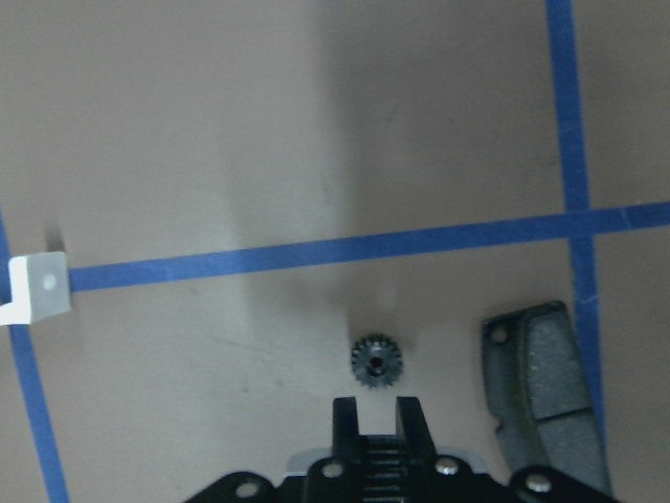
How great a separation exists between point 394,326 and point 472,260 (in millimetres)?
42

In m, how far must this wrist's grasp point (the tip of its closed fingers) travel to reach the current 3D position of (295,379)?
0.057

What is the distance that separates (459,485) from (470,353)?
0.336 ft

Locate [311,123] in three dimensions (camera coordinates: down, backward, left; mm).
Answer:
(-51, -192, 11)

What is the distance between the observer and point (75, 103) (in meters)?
0.193

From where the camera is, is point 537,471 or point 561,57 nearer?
point 537,471

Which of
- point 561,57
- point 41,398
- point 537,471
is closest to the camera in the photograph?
point 537,471

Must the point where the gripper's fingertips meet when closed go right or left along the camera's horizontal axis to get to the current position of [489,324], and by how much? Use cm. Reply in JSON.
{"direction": "right", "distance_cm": 5.0}

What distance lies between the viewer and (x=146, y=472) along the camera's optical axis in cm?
21.5

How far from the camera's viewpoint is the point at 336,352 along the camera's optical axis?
0.206m

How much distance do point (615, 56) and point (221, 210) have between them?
0.166 metres

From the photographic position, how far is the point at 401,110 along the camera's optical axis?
0.191 metres

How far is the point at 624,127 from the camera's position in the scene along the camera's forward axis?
190 millimetres

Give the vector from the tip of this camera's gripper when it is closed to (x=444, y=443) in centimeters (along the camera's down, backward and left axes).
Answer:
(2.5, -5.0, -3.4)

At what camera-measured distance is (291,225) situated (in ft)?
0.651

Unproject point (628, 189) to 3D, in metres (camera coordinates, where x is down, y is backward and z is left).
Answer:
(-0.025, -0.194, -0.116)

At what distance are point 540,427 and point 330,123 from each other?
0.489 feet

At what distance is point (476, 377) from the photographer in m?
0.206

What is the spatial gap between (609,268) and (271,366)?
146 mm

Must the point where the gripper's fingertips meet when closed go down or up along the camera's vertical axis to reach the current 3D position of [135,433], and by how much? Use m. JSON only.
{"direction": "down", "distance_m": 0.022}

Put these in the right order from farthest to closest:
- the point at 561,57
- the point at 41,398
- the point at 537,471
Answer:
the point at 41,398 > the point at 561,57 > the point at 537,471

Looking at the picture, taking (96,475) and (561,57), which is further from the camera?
(96,475)

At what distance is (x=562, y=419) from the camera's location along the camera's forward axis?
0.195 metres

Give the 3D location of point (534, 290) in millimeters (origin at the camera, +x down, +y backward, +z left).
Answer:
(17, -200, -81)

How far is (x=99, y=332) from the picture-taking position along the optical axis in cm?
20.6

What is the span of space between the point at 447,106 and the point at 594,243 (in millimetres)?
82
